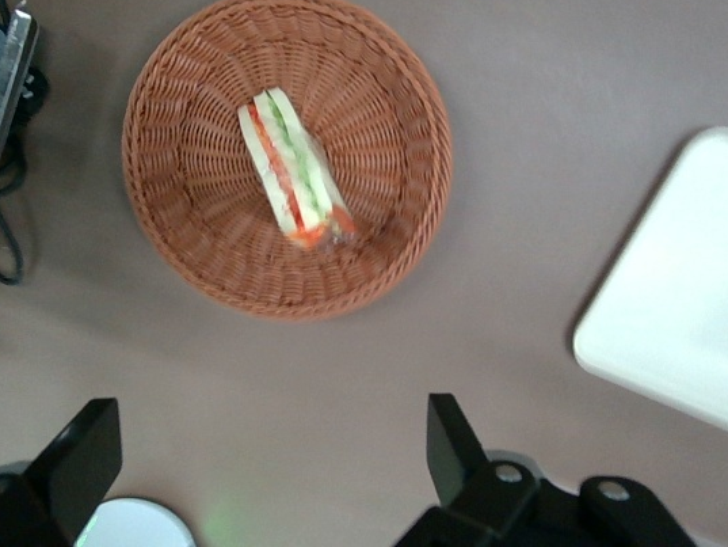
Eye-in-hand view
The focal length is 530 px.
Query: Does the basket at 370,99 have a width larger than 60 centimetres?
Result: No.
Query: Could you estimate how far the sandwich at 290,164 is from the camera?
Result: 43.0 centimetres.
